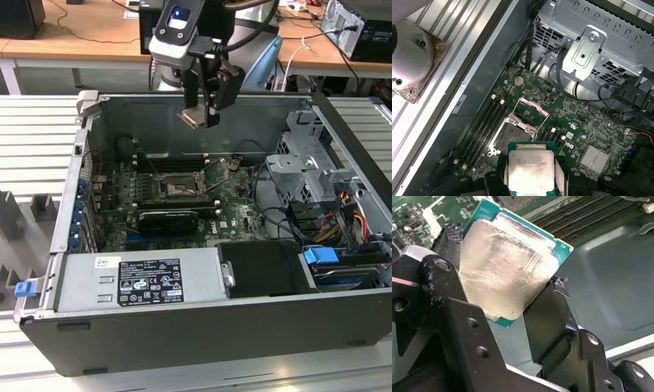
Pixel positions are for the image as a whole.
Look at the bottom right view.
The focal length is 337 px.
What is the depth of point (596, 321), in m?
0.258
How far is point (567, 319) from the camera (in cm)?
12.8
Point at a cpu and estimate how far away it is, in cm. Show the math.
Pixel: (513, 261)
Edge pixels: (461, 242), (542, 289)
Span in pixels = sqrt((542 - 461)**2 + (289 - 242)**2) = 94 px
Actual span ~ 4.1 cm
Depth = focal length * actual span / span in pixels = 337 * 4.1 / 94 = 14.7 cm
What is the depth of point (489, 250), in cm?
13.8
